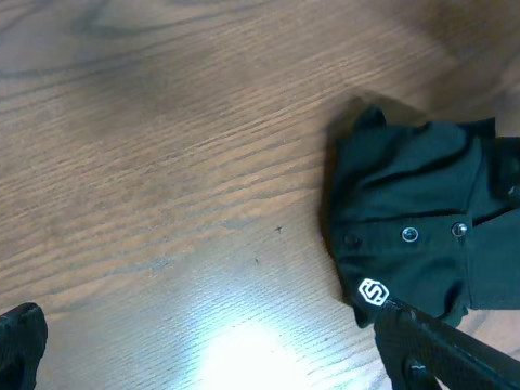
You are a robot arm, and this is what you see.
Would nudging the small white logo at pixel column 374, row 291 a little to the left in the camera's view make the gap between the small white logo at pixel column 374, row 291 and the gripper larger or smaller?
smaller
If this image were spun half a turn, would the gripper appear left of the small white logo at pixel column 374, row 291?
no
